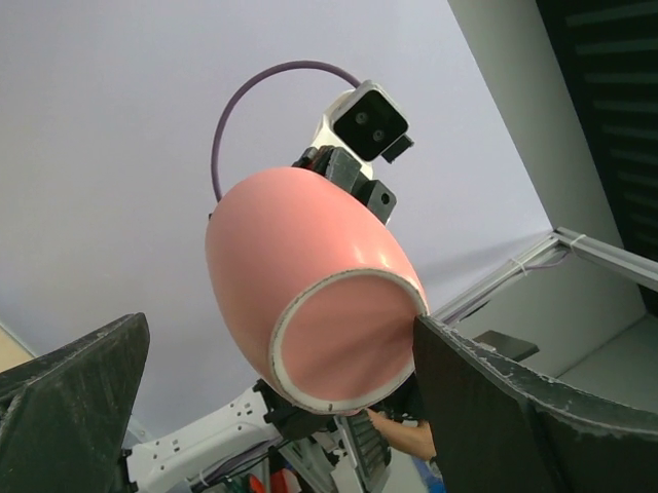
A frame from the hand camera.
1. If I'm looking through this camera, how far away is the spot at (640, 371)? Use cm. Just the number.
270.8
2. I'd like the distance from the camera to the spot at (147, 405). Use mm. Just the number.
864
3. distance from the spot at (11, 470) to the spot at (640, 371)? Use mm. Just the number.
3314
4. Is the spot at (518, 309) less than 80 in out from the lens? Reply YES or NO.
NO
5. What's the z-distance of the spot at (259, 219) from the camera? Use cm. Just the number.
16.9
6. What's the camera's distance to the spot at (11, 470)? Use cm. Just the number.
7.4
